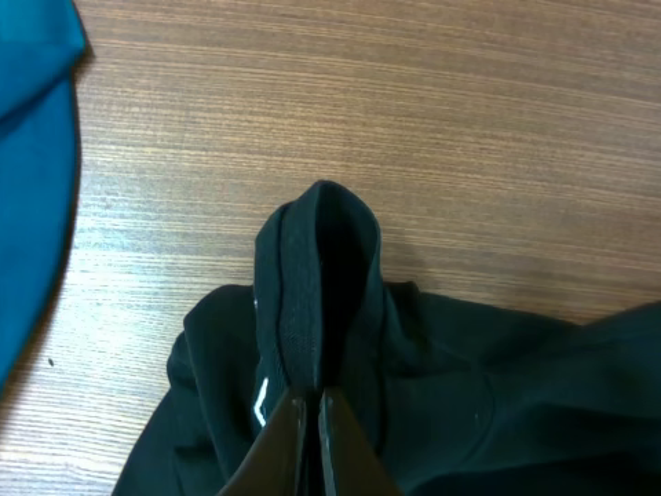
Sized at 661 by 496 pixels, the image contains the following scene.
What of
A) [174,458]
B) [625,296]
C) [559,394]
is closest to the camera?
[174,458]

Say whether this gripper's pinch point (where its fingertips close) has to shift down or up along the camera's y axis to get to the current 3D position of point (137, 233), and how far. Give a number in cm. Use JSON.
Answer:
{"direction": "up", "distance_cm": 4.3}

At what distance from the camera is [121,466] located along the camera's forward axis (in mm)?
255

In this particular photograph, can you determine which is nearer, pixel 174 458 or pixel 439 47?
pixel 174 458

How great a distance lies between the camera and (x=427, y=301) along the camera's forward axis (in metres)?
0.28

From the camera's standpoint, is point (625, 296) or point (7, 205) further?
point (625, 296)

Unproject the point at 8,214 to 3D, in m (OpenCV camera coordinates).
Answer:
(-0.192, -0.020, 0.259)

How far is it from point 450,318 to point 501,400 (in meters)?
0.06

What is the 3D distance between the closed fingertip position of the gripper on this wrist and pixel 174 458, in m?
0.20

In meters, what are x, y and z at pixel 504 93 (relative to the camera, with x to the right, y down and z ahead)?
(0.119, -0.107, 0.310)

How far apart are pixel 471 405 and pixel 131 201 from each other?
0.799 feet

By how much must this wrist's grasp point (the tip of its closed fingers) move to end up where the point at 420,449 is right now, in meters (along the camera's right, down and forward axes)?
(0.056, 0.084, 0.167)

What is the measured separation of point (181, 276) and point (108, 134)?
0.10m

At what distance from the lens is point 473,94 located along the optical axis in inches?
12.10

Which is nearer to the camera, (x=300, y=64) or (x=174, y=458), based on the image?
(x=174, y=458)

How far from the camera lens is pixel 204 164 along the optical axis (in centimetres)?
28.4

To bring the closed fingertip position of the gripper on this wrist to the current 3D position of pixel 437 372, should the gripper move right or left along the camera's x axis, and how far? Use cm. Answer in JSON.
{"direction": "right", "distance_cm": 7.0}

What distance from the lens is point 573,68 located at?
0.32m

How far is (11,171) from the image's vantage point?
0.862 feet

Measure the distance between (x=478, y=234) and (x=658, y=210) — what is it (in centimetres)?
13.0

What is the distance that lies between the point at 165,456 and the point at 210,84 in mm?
231

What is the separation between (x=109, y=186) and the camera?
10.89 inches

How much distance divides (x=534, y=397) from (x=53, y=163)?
32.8cm

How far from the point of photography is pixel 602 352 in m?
0.28

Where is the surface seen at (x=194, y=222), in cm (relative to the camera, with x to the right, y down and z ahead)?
(-8.5, -1.6, 27.8)

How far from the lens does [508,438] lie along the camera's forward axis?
272mm

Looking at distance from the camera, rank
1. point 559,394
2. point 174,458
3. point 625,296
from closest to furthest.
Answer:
point 174,458, point 559,394, point 625,296
